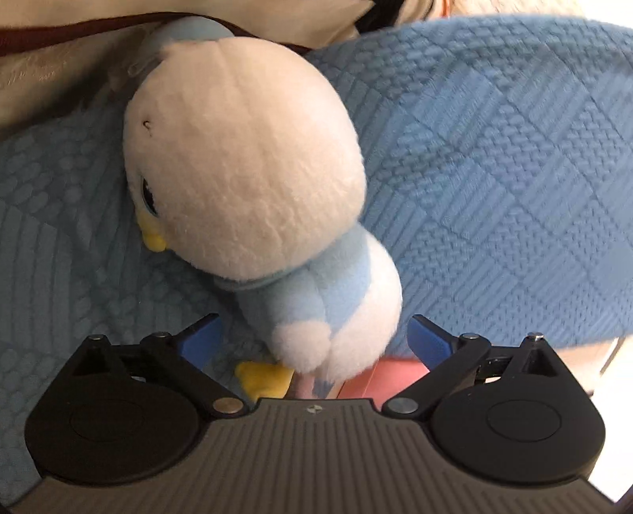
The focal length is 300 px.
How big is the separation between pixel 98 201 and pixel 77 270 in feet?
0.125

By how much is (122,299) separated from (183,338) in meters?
0.068

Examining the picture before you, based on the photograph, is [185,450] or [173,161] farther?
[173,161]

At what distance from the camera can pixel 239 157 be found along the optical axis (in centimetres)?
9.6

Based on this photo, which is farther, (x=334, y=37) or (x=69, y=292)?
(x=334, y=37)

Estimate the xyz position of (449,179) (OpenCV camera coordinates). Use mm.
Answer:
(108, -60, 223)

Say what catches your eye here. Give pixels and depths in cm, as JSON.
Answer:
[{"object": "bird plush", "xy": [245, 170], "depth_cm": 9.8}]

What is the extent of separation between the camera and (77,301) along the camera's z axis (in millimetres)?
118

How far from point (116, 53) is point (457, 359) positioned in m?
0.214

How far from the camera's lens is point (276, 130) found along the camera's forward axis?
9.9cm

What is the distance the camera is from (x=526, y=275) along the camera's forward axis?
0.235 m

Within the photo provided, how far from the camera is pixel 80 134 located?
11.3 centimetres

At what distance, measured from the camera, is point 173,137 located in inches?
3.71

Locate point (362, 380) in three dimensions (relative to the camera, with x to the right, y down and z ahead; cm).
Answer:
(6.1, 17.2, 37.5)

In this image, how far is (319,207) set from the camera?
0.113 meters

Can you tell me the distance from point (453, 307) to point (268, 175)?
0.833 ft

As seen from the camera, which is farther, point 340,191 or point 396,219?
point 396,219

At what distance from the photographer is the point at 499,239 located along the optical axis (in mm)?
231
